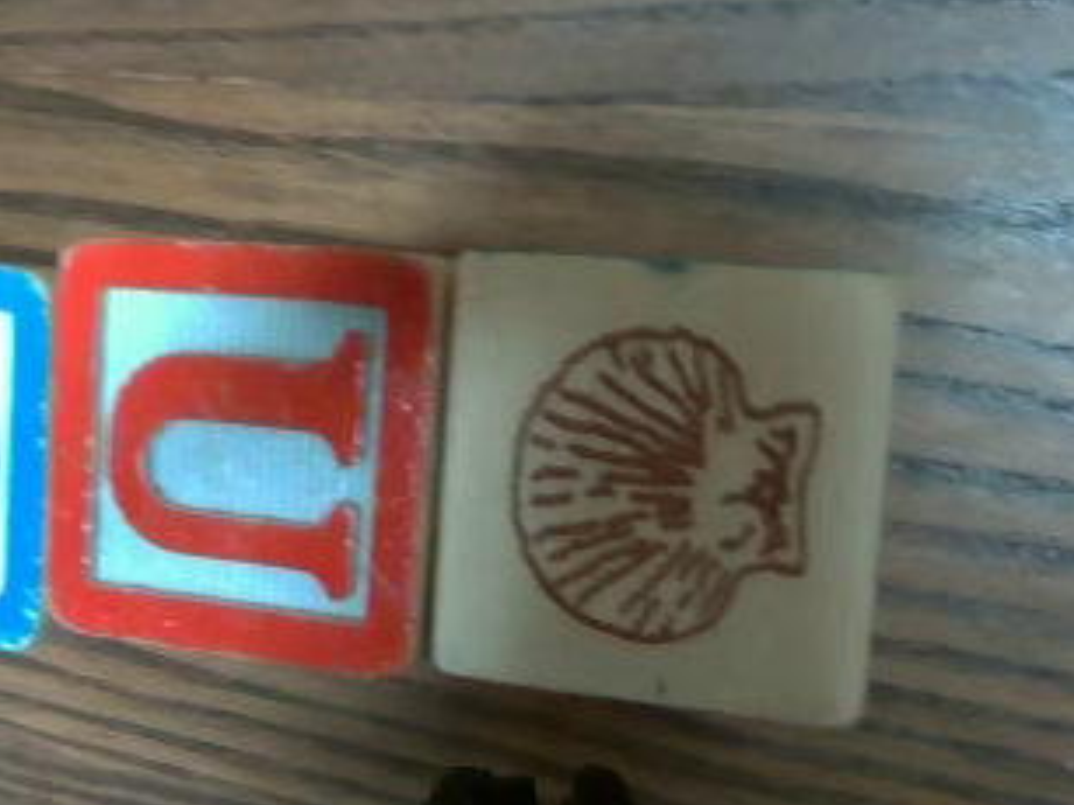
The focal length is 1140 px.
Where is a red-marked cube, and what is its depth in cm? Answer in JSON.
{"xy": [246, 355], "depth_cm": 8.2}
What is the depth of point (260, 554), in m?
0.082
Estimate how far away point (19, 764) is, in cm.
12.4
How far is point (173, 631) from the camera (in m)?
0.084
